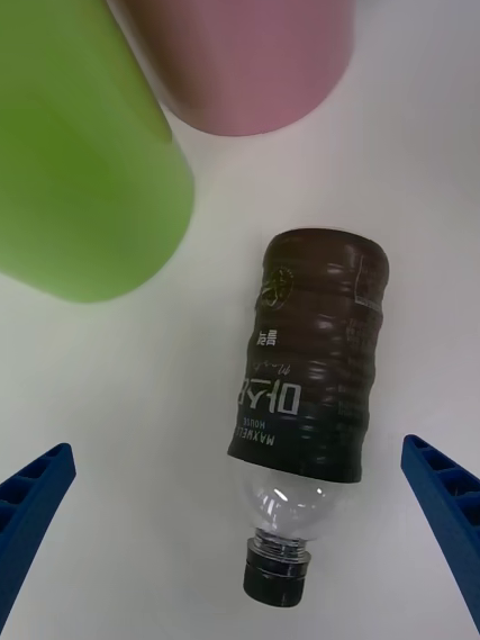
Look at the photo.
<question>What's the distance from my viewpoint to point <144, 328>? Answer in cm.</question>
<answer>The camera is 30.0 cm from point <144, 328>.</answer>
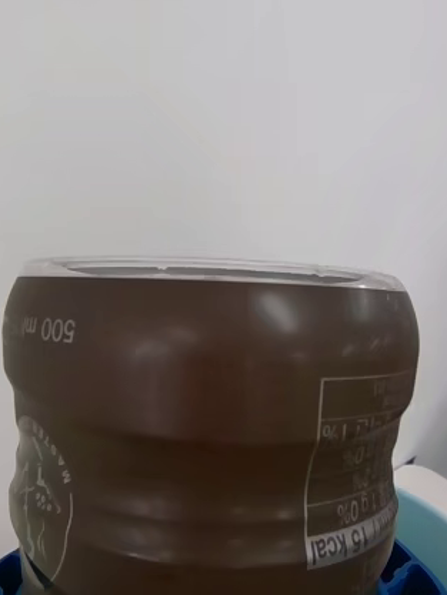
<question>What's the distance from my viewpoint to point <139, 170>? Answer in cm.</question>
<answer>The camera is 33.0 cm from point <139, 170>.</answer>
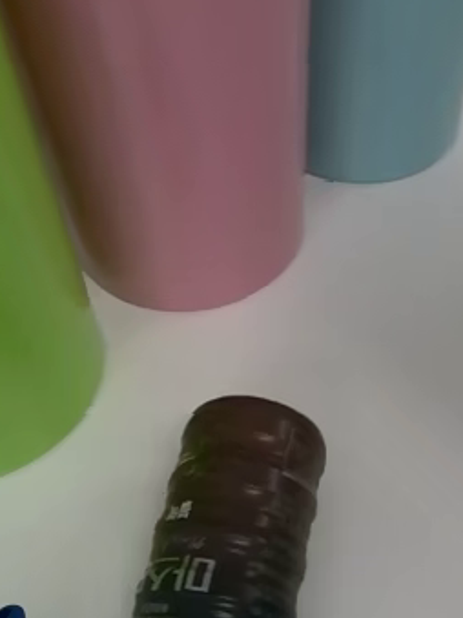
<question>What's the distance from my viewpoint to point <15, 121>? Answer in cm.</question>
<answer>The camera is 29.6 cm from point <15, 121>.</answer>
